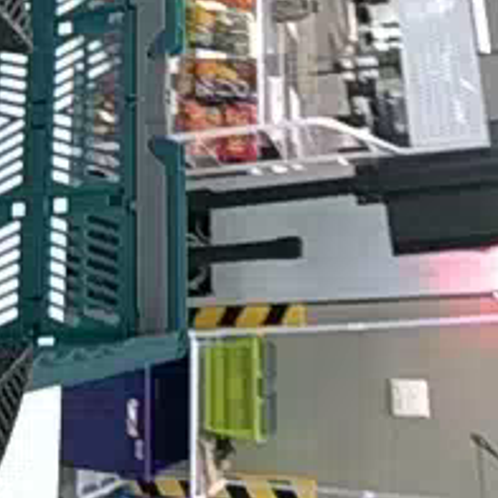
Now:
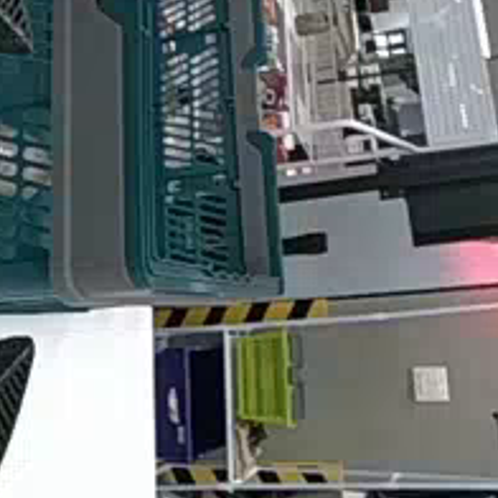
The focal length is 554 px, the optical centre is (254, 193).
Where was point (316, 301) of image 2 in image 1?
[292, 306]
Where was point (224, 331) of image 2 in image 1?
[192, 338]
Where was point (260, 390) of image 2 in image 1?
[228, 400]
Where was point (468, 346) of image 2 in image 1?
[451, 360]
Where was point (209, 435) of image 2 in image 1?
[169, 451]
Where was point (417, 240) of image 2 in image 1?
[398, 248]
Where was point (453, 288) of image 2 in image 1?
[437, 297]
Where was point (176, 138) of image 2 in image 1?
[65, 144]
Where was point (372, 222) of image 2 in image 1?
[350, 227]
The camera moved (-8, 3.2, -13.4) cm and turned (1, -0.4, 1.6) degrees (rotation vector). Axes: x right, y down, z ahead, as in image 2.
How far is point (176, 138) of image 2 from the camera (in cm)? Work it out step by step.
Same point in image 1: (65, 144)
Lens distortion: small
With the camera's turn undone = (65, 144) rotated by (-1, 0.4, -1.6) degrees = (68, 159)
Shift in x = 68 - 176 = -108 px
Pixels from centre = 68 - 254 = -186 px
Depth = (focal length · move right - pixels from centre · move ahead) / shift = (554 · (-8) - (-186) · (-13.4)) / (-108) = (-4432 - 2492.4) / (-108) = -6924.4 / (-108) = 64.1 cm
